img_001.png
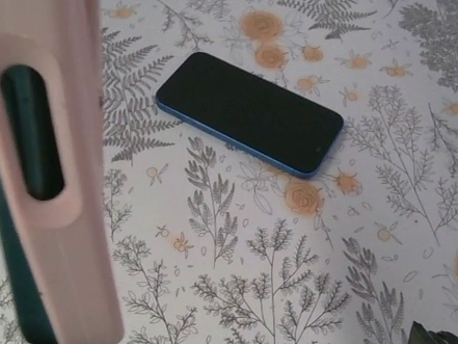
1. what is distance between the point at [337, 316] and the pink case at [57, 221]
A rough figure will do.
260 mm
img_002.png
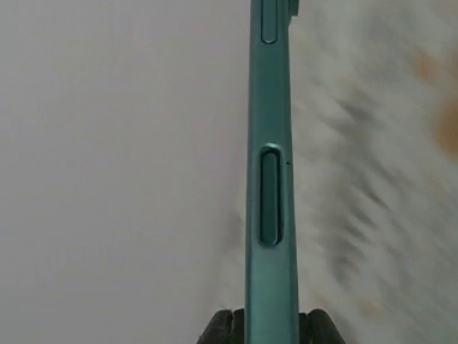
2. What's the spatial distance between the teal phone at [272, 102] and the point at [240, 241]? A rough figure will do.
491 mm
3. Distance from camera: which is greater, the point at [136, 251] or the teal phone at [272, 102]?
the point at [136, 251]
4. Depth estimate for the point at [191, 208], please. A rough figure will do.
574 mm
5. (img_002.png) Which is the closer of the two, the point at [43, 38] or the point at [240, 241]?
the point at [43, 38]
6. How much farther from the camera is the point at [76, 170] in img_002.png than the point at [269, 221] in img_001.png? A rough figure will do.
181 mm
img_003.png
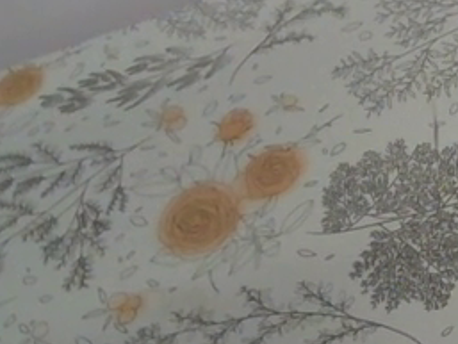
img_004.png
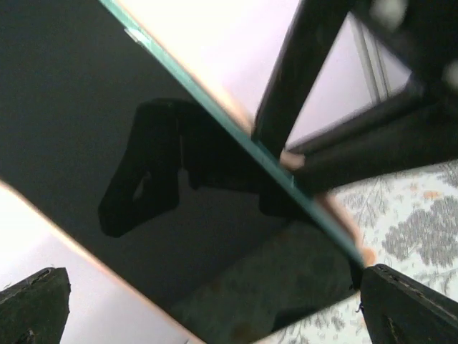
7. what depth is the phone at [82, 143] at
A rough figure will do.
89 mm
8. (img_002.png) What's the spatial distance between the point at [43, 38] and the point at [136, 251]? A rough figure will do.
234 mm
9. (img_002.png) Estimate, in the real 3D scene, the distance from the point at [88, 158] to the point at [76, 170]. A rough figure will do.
16 mm
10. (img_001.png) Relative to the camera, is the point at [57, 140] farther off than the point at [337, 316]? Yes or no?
no
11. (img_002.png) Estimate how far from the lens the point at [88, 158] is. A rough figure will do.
508 mm
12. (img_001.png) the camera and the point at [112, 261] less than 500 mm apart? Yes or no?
yes
